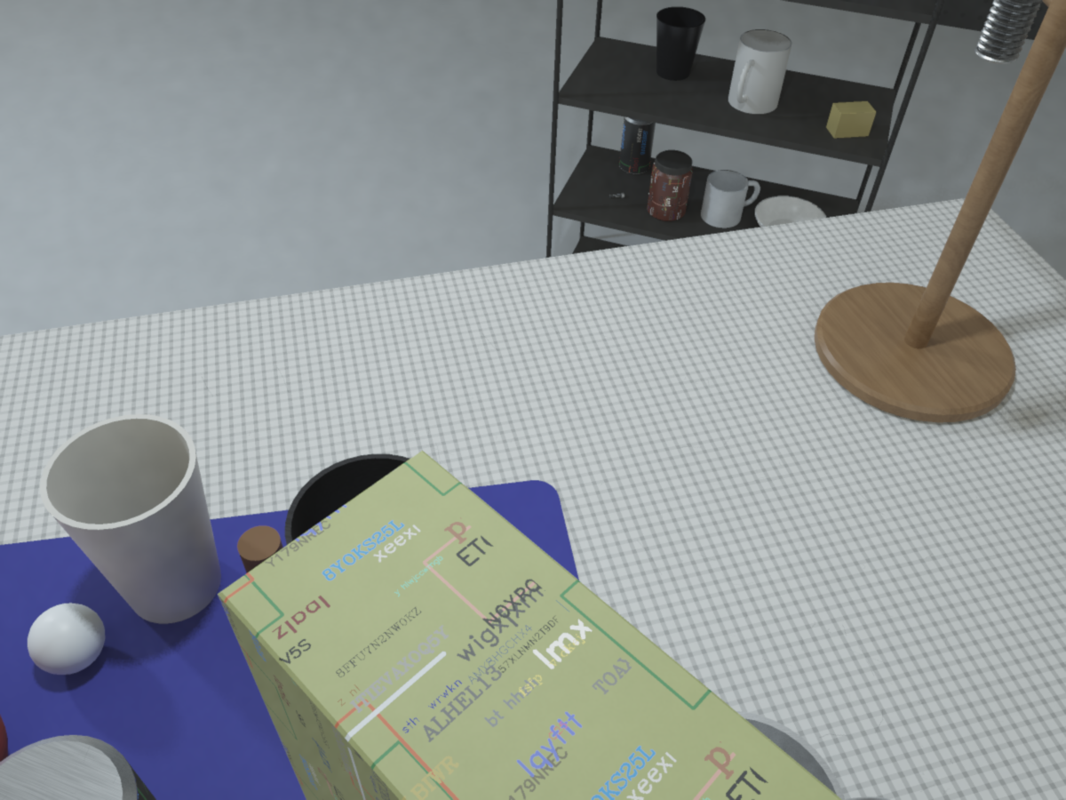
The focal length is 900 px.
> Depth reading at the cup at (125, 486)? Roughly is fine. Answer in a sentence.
The estimated depth of the cup at (125, 486) from the camera is 51 cm.
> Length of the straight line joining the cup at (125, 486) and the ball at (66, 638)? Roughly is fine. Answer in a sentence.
The actual distance between the cup at (125, 486) and the ball at (66, 638) is close to 9 cm.
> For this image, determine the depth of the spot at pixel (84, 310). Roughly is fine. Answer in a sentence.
Measured from the camera, the spot at pixel (84, 310) is 195 cm away.
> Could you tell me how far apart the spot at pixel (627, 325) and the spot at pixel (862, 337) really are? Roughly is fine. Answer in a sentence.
The spot at pixel (862, 337) lies at a distance from the spot at pixel (627, 325) of about 18 cm.
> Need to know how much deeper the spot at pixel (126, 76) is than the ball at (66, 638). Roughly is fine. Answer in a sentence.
Measured from the camera, the spot at pixel (126, 76) sits behind the ball at (66, 638) by 219 cm.
